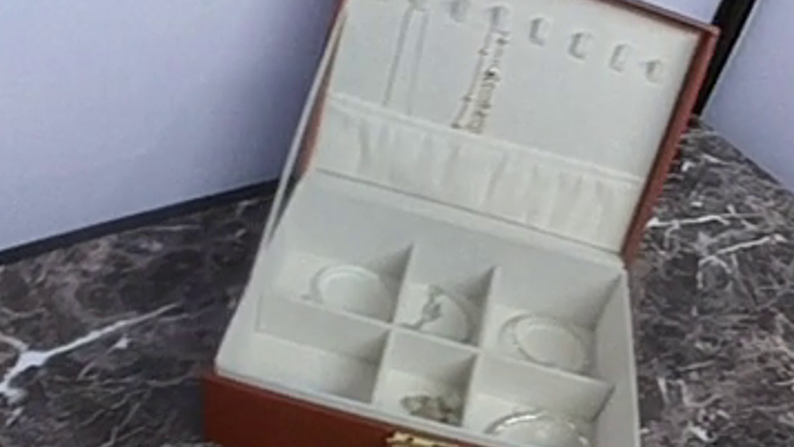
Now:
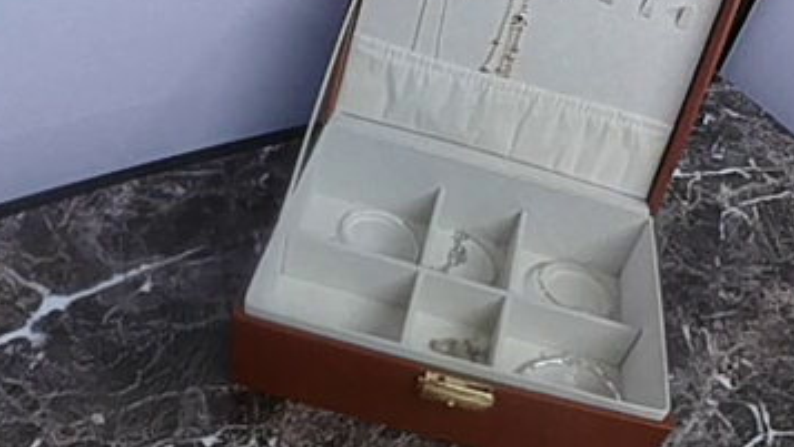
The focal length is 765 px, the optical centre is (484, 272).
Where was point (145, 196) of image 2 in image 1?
[122, 251]
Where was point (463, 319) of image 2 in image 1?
[436, 375]
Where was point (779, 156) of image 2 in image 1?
[758, 202]
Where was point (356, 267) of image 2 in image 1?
[329, 326]
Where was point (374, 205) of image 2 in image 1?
[348, 261]
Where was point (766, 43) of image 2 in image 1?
[746, 87]
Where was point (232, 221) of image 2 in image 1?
[208, 277]
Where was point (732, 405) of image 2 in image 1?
out of view
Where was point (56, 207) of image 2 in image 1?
[34, 262]
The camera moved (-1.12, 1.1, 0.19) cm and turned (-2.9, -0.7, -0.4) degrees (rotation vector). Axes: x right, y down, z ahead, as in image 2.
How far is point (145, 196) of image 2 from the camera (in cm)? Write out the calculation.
Same point in image 1: (122, 251)
Lens distortion: too large to triangulate
Estimated depth: about 47.3 cm
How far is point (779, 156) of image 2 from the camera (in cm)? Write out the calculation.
Same point in image 1: (758, 202)
Lens distortion: too large to triangulate
Estimated depth: about 75.4 cm
